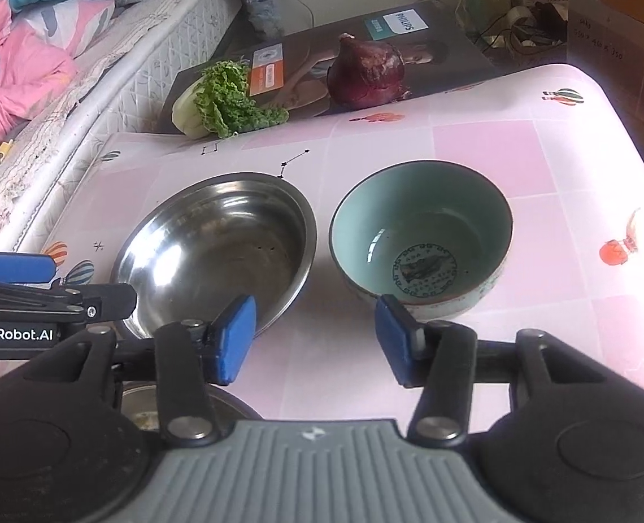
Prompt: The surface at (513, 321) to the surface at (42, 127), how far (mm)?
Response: 724 millimetres

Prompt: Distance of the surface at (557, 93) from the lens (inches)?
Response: 15.0 inches

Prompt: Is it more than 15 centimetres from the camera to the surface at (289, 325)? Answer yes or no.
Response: yes

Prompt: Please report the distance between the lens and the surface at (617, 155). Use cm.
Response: 31.7 centimetres

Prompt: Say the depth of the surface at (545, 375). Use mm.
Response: 72 millimetres

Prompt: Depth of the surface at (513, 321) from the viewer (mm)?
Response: 255 millimetres

